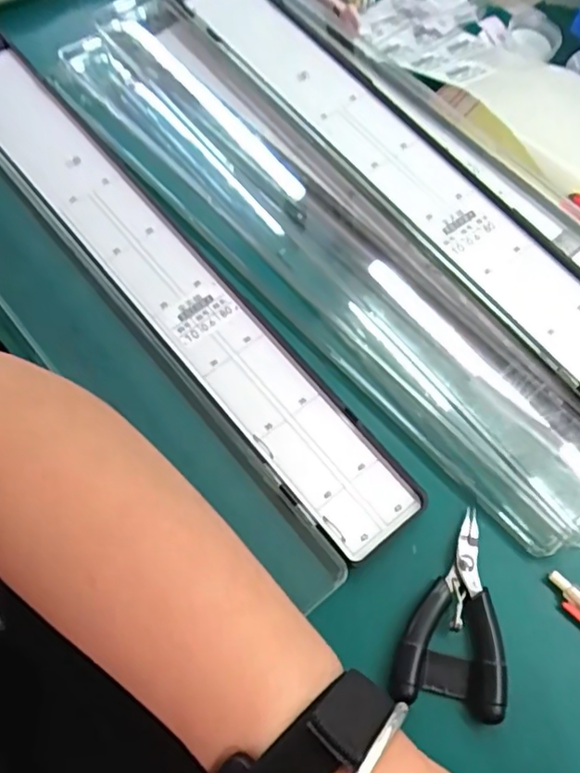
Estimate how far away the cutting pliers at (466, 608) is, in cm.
30.1
